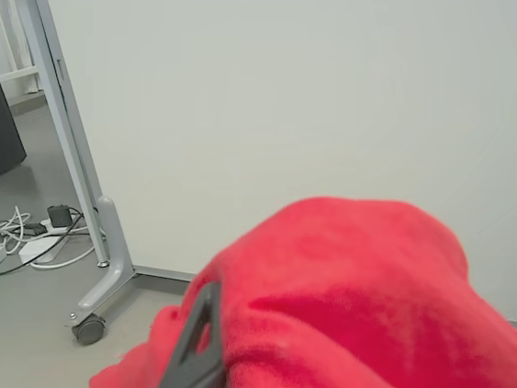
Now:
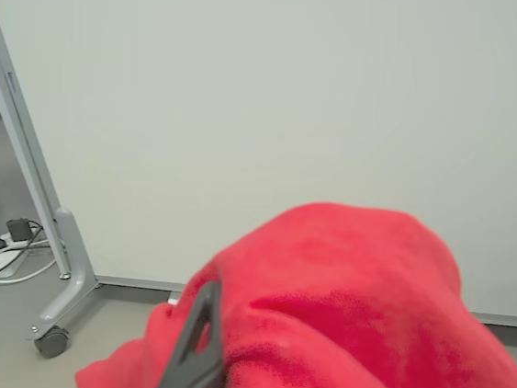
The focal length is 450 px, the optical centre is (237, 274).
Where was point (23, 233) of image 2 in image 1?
[63, 219]
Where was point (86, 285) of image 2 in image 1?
[124, 274]
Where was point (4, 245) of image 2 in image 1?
[44, 231]
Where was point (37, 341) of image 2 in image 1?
[74, 328]
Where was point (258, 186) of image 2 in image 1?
[304, 182]
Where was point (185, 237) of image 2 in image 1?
[226, 231]
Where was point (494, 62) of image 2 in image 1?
out of view
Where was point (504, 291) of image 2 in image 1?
out of view
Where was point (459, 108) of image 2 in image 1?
out of view
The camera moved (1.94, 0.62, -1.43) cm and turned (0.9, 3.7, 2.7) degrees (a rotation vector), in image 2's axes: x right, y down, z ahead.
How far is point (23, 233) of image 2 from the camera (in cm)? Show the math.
In image 1: (63, 219)
Lens distortion: small
With the camera's turn undone = (63, 219) rotated by (-0.9, -3.7, -2.7) degrees = (27, 234)
Disparity in x = 27 - 23 = 4 px, too small to triangulate
Depth by eye ≈ 137.1 cm
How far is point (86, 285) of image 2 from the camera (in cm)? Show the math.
In image 1: (124, 274)
Lens distortion: small
With the camera's turn undone = (124, 274) rotated by (-0.9, -3.7, -2.7) degrees = (93, 287)
Disparity in x = 93 - 86 = 7 px, too small to triangulate
Depth by eye ≈ 99.4 cm
